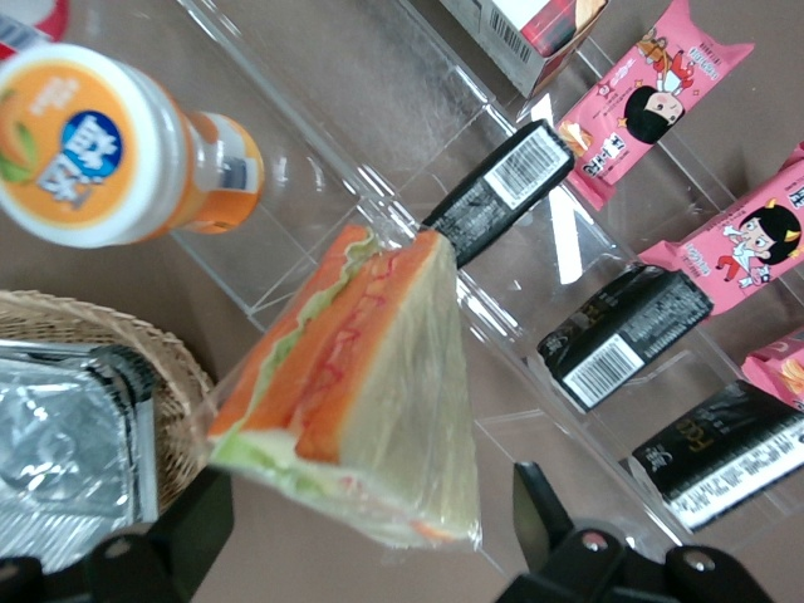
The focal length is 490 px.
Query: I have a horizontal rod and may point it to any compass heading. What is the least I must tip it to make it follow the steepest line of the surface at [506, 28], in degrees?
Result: 87°.
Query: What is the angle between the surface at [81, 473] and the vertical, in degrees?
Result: 86°.
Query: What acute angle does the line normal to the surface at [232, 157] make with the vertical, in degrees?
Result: 87°.
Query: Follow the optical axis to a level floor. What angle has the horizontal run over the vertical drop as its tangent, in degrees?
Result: 10°.
